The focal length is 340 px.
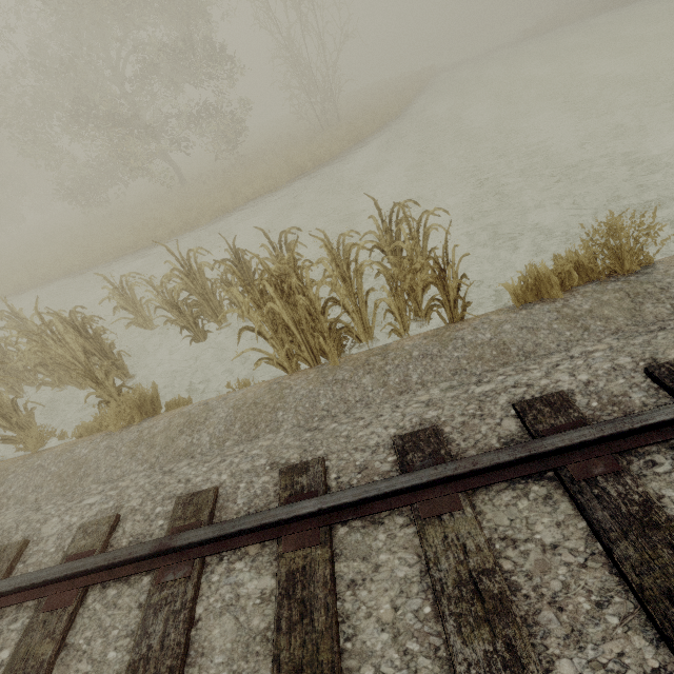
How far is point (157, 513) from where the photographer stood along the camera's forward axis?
2998mm

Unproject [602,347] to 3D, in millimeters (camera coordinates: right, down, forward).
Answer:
(2315, 87, 2934)

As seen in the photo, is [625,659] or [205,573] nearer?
[625,659]

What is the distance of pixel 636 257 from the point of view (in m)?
3.73

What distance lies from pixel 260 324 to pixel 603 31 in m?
30.7

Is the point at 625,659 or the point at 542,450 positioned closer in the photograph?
the point at 625,659

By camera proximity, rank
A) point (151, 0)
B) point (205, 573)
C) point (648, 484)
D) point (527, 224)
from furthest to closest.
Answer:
point (151, 0) → point (527, 224) → point (205, 573) → point (648, 484)

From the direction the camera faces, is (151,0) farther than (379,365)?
Yes

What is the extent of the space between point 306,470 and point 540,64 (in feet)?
85.7

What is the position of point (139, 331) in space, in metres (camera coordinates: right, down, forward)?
(-4.95, -0.15, 8.45)

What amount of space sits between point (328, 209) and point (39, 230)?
106ft

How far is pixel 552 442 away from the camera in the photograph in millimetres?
2168

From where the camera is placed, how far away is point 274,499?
2.74m

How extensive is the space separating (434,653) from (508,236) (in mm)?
6513

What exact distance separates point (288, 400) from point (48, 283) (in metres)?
17.0

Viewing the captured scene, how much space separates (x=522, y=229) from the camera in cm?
649

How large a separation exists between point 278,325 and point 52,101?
2108 centimetres

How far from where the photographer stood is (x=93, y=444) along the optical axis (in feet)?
14.1

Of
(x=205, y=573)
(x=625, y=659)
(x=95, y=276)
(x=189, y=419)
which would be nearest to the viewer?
(x=625, y=659)

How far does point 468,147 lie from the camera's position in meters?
11.4

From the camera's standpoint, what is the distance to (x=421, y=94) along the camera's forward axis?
24.0 meters

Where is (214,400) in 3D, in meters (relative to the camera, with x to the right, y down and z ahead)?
(-1.59, 0.82, 4.36)

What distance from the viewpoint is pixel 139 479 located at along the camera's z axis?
346 cm
